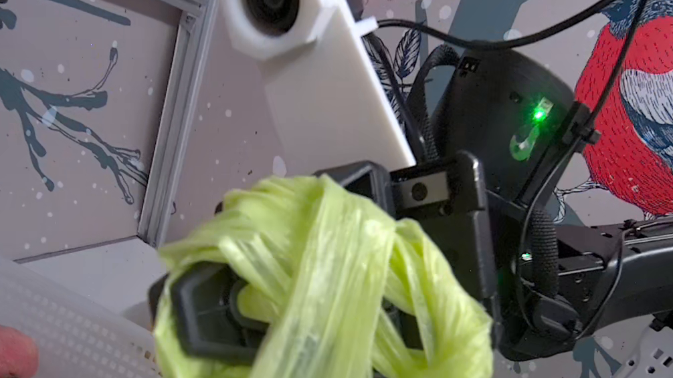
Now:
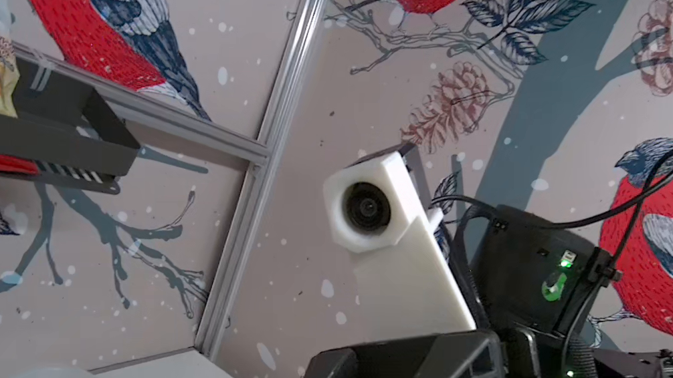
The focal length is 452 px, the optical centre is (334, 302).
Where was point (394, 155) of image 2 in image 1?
moved
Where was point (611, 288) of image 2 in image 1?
[582, 154]
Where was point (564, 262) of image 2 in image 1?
moved
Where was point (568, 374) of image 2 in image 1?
moved
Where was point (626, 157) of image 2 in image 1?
[610, 0]
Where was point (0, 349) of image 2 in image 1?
out of view
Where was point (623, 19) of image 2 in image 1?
out of view
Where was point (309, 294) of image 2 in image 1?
[259, 174]
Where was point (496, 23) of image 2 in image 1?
out of view
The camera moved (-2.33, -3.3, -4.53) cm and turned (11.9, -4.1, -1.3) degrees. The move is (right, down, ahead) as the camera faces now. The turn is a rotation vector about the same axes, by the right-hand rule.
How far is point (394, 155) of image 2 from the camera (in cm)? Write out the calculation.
Same point in image 1: it moved, so can't triangulate
Depth by eye ≈ 17.9 cm
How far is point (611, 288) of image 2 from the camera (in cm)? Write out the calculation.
Same point in image 1: (582, 154)
Lens distortion: small, but non-square pixels can throw off triangulation
Depth by eye ≈ 68.7 cm
